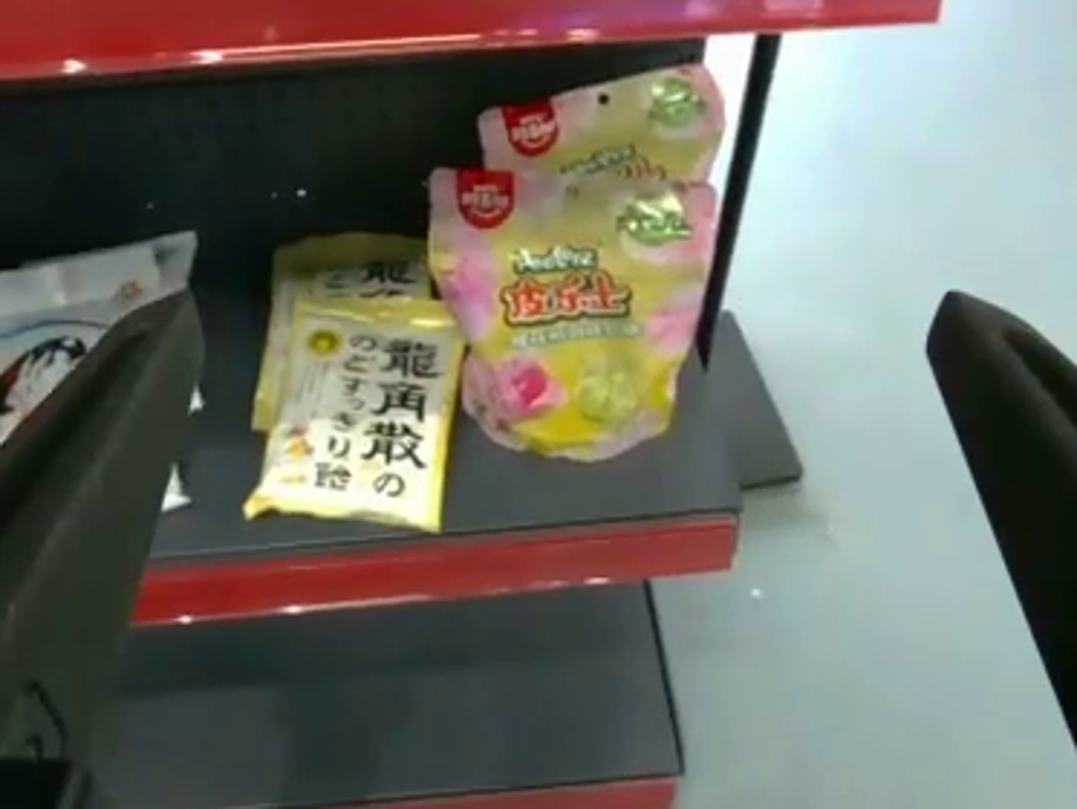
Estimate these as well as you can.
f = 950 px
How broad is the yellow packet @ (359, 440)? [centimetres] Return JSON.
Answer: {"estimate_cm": 12.0}
